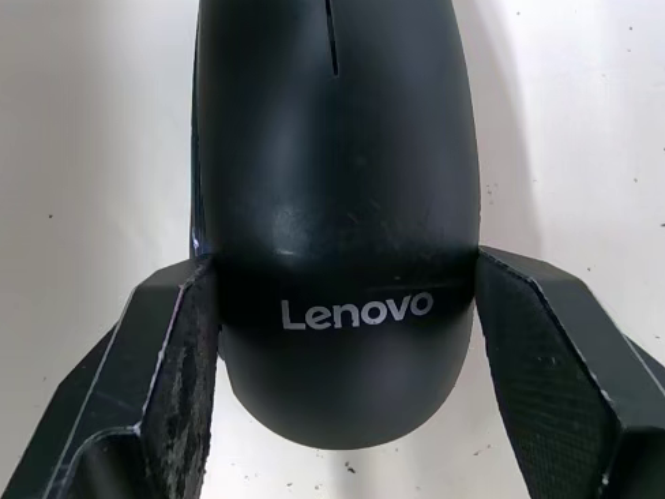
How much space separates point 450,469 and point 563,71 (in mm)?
103

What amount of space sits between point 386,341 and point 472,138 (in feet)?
0.143

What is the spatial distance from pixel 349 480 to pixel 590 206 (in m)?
0.089

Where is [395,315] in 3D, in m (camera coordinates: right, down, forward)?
(0.010, 0.011, 0.090)

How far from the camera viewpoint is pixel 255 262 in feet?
0.294

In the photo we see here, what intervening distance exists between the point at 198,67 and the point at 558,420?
0.297ft

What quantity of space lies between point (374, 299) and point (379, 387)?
1.6cm

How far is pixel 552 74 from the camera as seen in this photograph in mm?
137

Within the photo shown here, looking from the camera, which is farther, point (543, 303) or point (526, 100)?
point (526, 100)

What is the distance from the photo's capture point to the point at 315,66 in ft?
0.303

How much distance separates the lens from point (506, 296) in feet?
0.279

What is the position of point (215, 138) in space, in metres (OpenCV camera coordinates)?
(-0.022, -0.021, 0.097)

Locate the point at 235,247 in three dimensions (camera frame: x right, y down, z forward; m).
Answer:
(-0.017, 0.000, 0.092)

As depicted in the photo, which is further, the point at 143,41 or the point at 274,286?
the point at 143,41

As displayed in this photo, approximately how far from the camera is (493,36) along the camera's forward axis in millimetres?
137

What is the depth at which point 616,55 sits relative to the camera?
138mm

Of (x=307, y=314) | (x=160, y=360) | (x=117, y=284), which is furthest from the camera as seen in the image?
(x=117, y=284)

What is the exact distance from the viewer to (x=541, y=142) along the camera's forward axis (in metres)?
0.135

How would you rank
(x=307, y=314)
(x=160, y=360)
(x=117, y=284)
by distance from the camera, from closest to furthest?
1. (x=160, y=360)
2. (x=307, y=314)
3. (x=117, y=284)

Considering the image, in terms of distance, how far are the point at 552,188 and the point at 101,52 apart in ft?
0.397

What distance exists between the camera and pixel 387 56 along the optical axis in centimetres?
9.4

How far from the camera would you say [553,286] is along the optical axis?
0.075 metres
